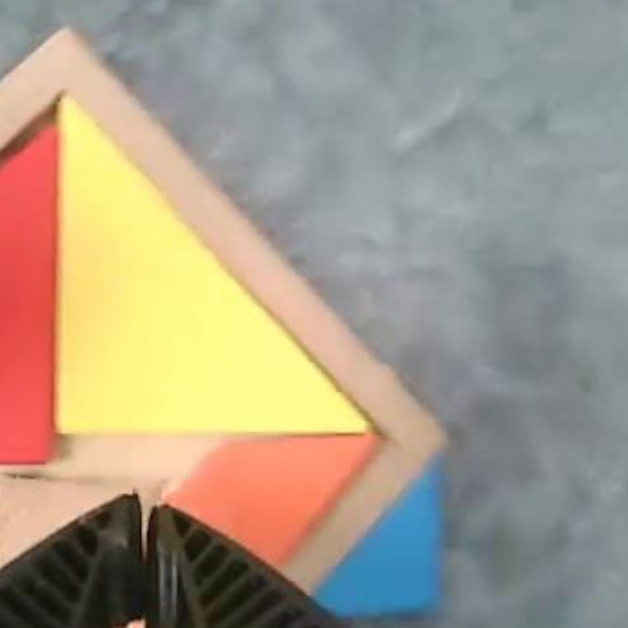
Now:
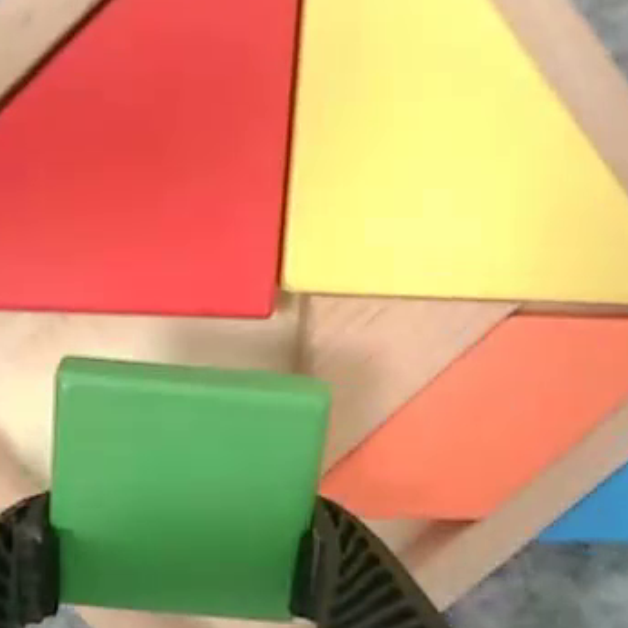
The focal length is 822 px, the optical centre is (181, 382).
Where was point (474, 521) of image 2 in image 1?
hidden
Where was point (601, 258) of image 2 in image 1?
[298, 394]
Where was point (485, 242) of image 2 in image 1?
[211, 387]
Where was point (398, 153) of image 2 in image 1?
[138, 327]
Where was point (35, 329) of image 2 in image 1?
out of view
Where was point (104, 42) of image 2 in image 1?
out of view
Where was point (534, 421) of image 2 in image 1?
[272, 523]
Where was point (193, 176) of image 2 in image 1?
out of view
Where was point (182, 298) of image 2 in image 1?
out of view
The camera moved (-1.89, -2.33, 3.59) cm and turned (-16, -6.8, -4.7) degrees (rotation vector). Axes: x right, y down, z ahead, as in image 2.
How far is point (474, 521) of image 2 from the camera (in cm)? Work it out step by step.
Match in image 1: hidden, so can't triangulate
Estimated depth ≈ 14.2 cm
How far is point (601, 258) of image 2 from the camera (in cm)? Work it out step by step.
Match in image 1: (298, 394)
Lens distortion: small
With the camera's turn undone = (298, 394) rotated by (16, 6.8, 4.7) degrees = (415, 171)
Shift in x = 415 - 601 = -186 px
Pixels from centre = 415 - 181 = 234 px
Depth = (focal length · move right - pixels from centre · move ahead) / shift = (822 · (-1.89) - 234 · 3.59) / (-186) = (-1553.58 - 840.06) / (-186) = -2393.64 / (-186) = 12.9 cm
